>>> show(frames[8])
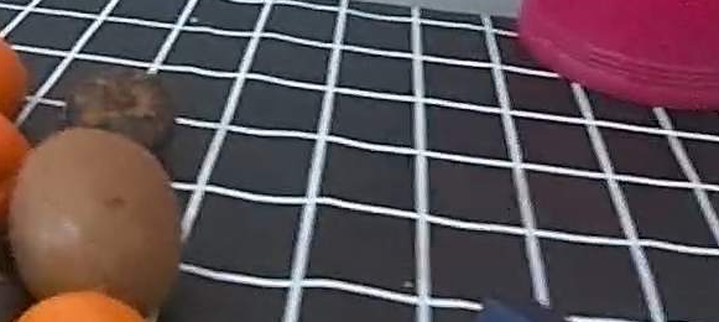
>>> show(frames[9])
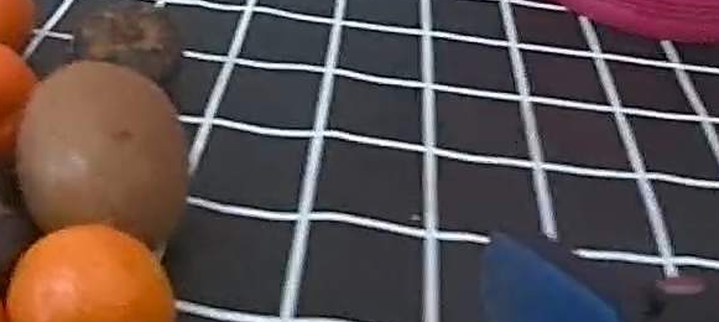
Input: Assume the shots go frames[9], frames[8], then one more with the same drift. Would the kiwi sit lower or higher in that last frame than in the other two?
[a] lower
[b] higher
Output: a
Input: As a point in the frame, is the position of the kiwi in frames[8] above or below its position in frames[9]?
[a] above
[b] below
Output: b
